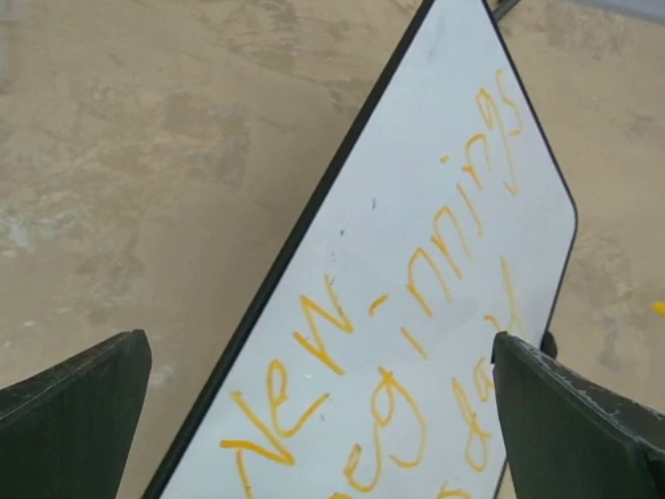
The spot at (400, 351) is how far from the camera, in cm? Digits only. 34.8
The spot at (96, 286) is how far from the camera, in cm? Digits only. 42.2
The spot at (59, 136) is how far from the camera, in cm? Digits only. 44.9
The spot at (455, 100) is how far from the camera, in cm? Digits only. 38.6
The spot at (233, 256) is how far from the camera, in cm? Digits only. 46.4
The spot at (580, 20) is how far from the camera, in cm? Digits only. 72.0
